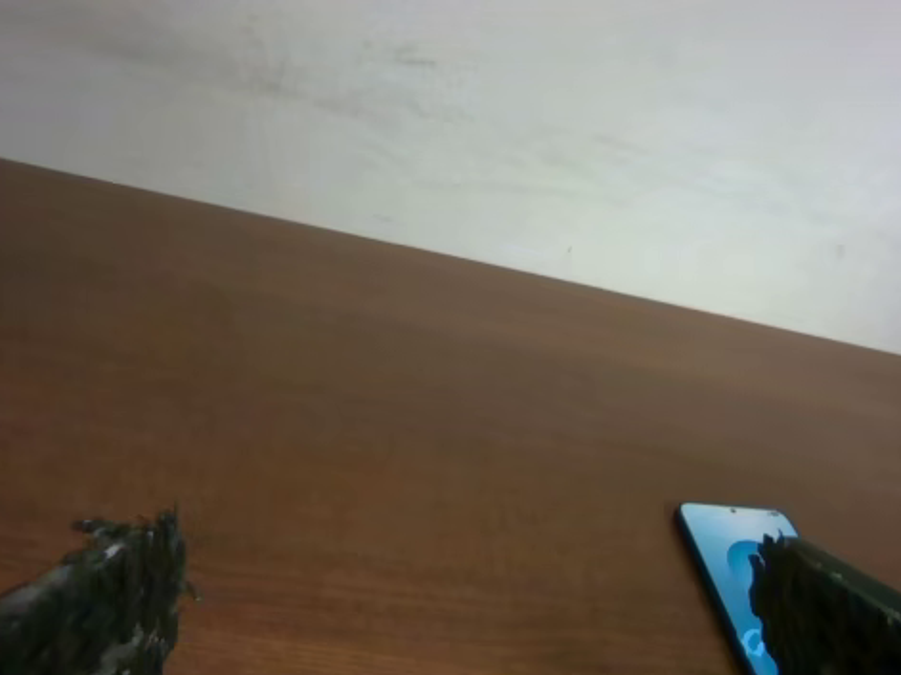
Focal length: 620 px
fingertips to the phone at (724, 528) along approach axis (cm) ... 21
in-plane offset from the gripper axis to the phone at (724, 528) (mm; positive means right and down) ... (+141, +182)
